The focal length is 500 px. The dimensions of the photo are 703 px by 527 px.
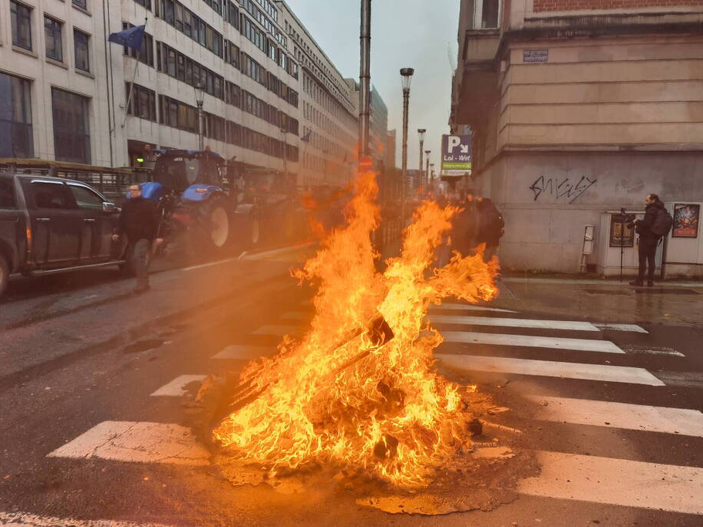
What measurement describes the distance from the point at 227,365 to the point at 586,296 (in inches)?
294

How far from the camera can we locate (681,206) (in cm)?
1173

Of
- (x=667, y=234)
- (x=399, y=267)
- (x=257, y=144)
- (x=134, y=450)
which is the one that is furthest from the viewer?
(x=257, y=144)

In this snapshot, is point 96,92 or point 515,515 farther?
point 96,92

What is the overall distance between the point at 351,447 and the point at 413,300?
189 centimetres

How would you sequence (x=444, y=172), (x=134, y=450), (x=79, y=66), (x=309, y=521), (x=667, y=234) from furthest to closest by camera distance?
1. (x=79, y=66)
2. (x=444, y=172)
3. (x=667, y=234)
4. (x=134, y=450)
5. (x=309, y=521)

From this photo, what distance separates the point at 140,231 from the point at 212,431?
6.51m

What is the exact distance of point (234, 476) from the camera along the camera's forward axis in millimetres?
3268

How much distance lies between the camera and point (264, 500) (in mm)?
3006

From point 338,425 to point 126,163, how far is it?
30592mm

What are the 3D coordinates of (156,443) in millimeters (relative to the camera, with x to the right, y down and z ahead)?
(-1421, 1311, 3726)

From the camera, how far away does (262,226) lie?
1920cm

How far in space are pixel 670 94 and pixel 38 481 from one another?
14.5 m

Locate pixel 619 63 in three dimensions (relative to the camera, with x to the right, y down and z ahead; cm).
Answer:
(671, -501, 1241)

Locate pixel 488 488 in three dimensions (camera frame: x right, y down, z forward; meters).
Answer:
(0.86, 1.40, 3.13)

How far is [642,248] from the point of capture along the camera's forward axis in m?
10.9

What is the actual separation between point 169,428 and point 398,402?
1.80 m

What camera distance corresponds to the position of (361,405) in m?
3.77

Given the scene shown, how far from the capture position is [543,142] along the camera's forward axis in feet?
42.6

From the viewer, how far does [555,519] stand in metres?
2.80

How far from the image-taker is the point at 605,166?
12.8 m

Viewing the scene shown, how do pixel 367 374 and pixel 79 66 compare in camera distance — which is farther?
pixel 79 66

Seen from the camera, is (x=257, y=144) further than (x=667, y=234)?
Yes
